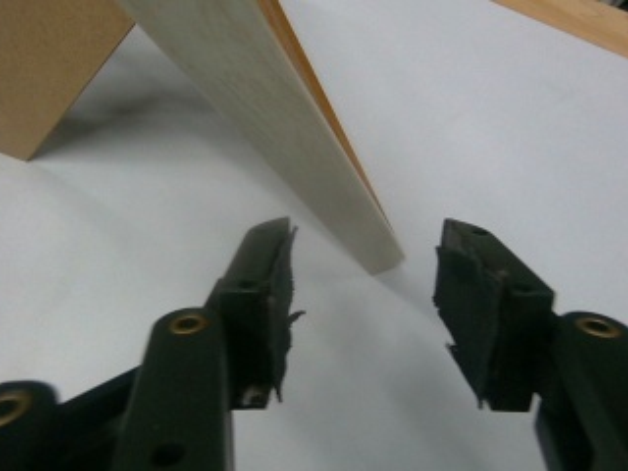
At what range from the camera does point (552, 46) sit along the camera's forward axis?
0.292 m

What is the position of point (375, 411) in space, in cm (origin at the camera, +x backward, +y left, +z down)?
(-16.8, -2.4, 6.9)

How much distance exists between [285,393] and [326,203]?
8.2 centimetres

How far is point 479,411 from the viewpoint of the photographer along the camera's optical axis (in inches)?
6.58

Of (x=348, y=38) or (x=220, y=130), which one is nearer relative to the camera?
(x=220, y=130)

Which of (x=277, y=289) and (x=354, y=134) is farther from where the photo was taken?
(x=354, y=134)

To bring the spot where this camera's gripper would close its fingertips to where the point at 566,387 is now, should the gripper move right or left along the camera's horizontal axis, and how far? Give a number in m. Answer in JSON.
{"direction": "right", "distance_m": 0.026}

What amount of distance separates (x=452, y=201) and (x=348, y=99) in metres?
0.094

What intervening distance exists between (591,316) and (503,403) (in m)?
0.022

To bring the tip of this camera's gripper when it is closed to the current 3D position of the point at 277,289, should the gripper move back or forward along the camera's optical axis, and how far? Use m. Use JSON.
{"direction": "back", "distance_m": 0.029}

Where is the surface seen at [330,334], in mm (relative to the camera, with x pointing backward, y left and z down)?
(-185, -7, 43)

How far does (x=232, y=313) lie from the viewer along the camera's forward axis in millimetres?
75

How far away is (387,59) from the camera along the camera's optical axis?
28.5cm

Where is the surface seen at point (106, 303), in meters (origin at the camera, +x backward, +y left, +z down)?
(-0.194, 0.094, 0.031)

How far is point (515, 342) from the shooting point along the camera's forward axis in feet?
0.239

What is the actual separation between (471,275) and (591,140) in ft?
0.709

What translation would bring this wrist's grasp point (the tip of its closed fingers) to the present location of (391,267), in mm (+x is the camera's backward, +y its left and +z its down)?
(-88, -25, 9)

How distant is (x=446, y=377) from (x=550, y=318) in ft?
0.373

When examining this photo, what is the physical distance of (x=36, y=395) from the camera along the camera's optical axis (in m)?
0.059

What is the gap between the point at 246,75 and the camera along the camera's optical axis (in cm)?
9.6

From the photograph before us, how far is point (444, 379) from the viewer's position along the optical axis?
17.4 centimetres

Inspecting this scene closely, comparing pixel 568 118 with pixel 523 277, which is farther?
pixel 568 118

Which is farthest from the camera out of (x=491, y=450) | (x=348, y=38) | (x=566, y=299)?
(x=348, y=38)

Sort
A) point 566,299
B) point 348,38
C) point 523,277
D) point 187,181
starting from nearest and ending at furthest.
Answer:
point 523,277
point 566,299
point 187,181
point 348,38

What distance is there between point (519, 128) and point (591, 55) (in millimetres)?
98

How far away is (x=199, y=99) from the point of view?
26.6 cm

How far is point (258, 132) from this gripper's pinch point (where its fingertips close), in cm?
4.2
